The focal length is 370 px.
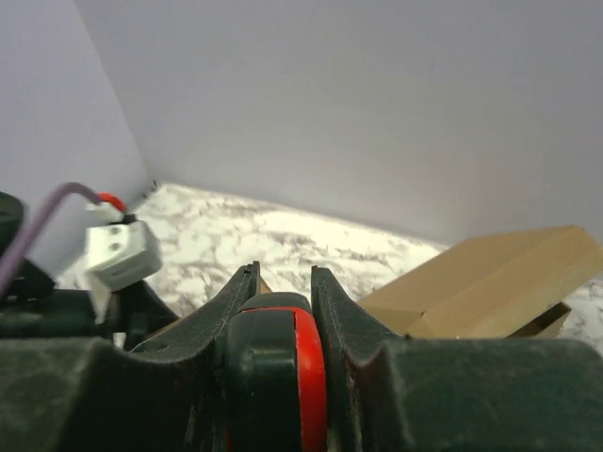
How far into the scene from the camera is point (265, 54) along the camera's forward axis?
61.3 centimetres

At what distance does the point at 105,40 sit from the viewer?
2.386 ft

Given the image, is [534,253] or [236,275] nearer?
[236,275]

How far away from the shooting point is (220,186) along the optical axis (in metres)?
0.882

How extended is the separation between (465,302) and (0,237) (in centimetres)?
39.6

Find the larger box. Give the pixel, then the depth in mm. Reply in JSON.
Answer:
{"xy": [499, 273], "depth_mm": 403}

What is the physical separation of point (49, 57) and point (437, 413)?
2.830 feet

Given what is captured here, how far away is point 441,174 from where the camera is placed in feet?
2.051

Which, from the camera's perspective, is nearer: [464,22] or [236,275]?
[236,275]

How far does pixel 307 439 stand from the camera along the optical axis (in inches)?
3.11

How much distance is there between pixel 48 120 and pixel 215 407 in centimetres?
81.2

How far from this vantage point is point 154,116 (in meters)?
0.814

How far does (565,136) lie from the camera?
0.508 m

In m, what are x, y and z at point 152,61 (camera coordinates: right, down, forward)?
(-0.298, -0.327, 0.717)

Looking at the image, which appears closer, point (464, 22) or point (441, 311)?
point (441, 311)

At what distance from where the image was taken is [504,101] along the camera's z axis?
1.678ft

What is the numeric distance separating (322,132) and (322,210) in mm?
185

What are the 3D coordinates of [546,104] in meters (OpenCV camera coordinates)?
(0.327, -0.168, 0.493)
